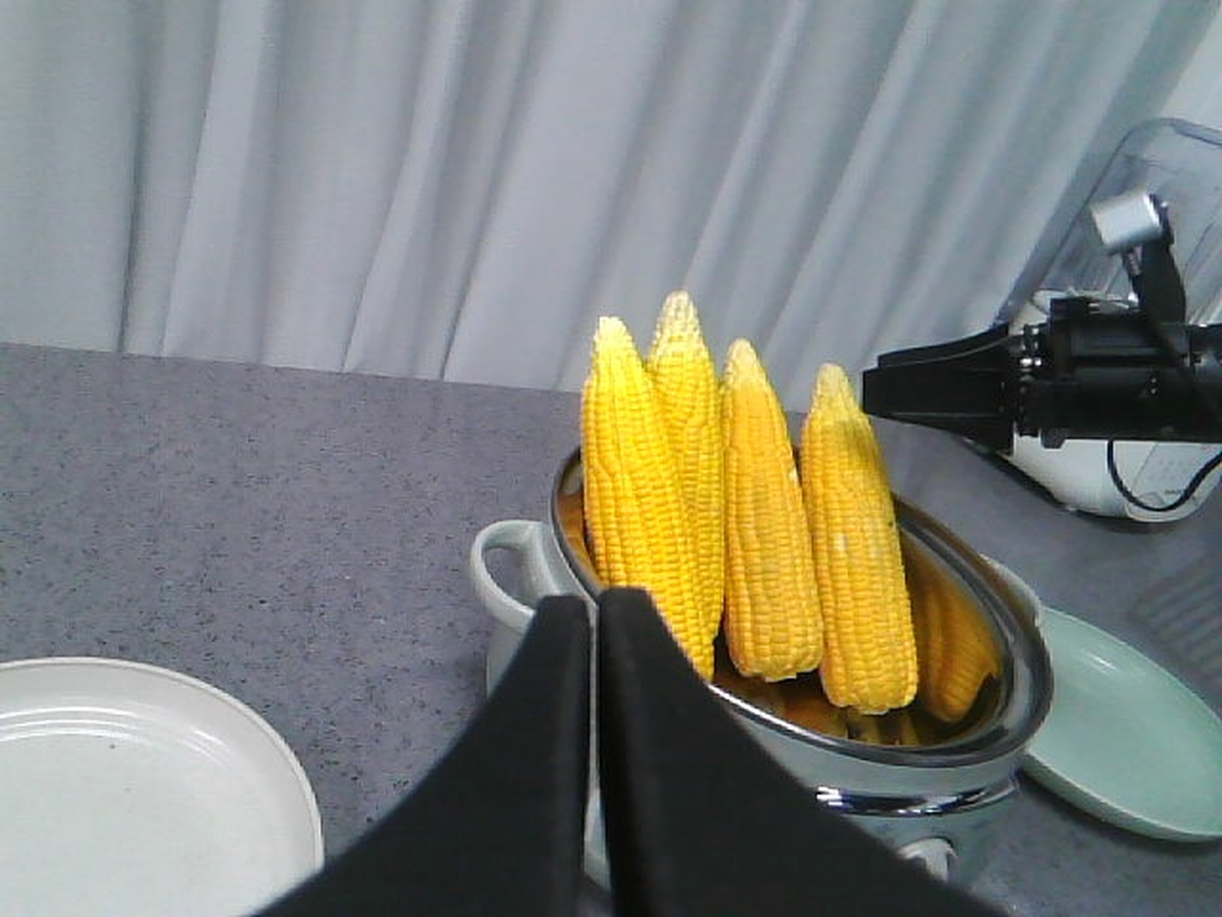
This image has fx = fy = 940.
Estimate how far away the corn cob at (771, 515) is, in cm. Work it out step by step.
Real size ~ 15.3 cm
Opposite edges: (769, 384), (775, 678)
Apparent size = sqrt((775 - 769)**2 + (678 - 384)**2) = 294 px
Distance = focal length * real size / apparent size = 940 * 15.3 / 294 = 48.9 cm
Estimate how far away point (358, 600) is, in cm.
53.4
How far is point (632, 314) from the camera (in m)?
0.85
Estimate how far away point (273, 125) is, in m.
0.64
